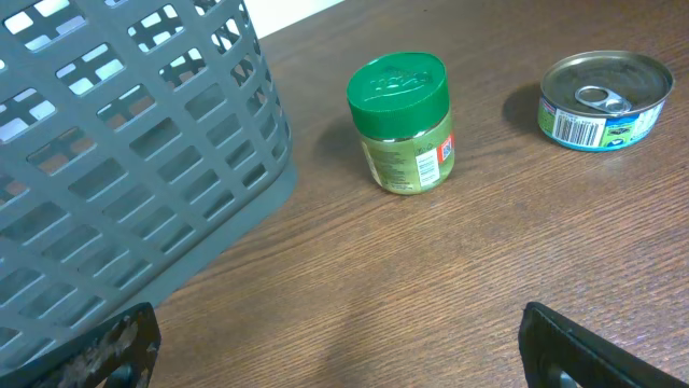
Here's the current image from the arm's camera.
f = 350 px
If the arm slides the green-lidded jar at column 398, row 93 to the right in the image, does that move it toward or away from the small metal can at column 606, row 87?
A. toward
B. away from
A
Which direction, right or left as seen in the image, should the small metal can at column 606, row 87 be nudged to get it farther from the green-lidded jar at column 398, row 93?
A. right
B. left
A
